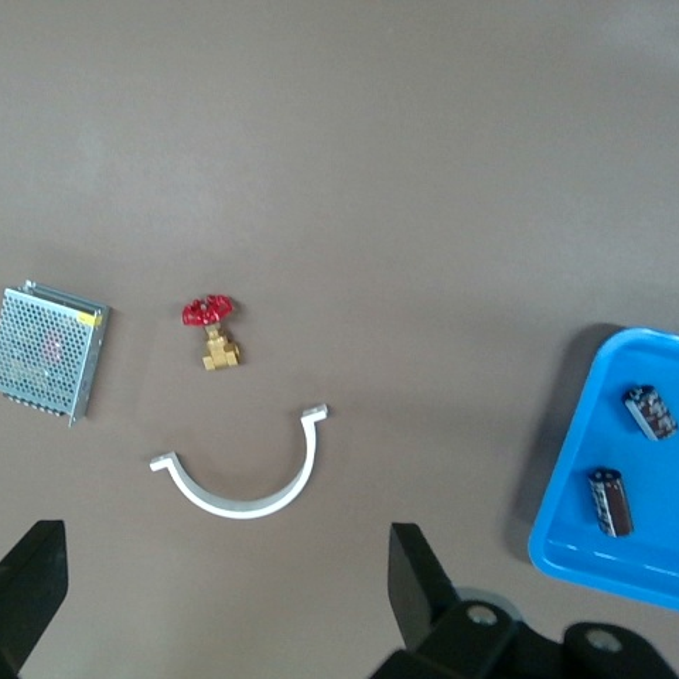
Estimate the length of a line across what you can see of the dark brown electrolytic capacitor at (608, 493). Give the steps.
Real span ≈ 7.0 cm
Endpoints: (602, 467), (619, 537)
Span in pixels = √((619 − 602)² + (537 − 467)²) = 72 px
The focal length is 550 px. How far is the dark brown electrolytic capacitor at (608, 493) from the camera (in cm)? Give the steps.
Depth = focal length × real span / span in pixels = 550 × 7.0 / 72 = 53.5 cm
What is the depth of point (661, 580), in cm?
55.7
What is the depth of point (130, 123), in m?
0.55
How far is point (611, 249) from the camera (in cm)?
51.9
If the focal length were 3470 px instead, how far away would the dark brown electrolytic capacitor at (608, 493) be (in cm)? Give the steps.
Depth = focal length × real span / span in pixels = 3470 × 7.0 / 72 = 337.4 cm
